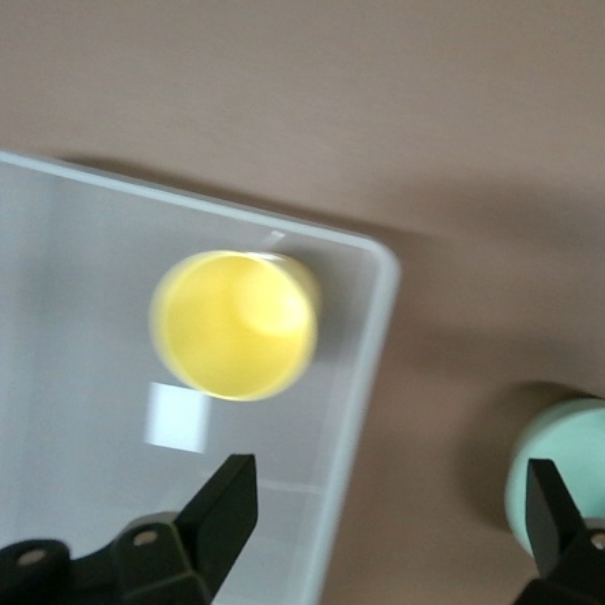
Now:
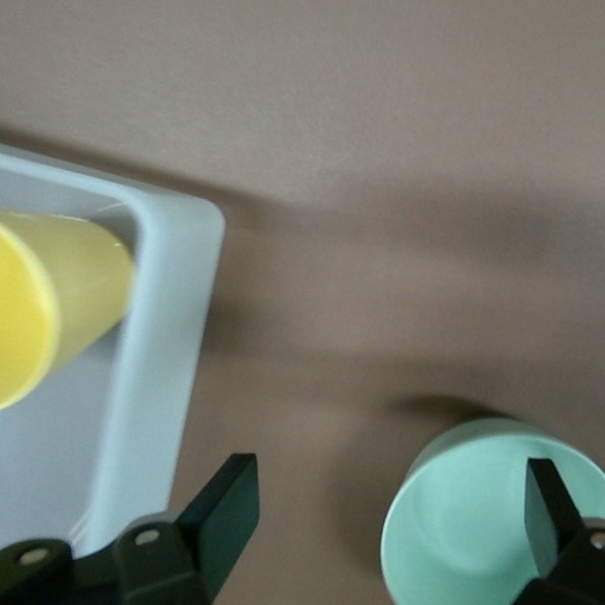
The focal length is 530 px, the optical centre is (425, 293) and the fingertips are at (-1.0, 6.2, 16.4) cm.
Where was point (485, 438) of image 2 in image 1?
[577, 415]
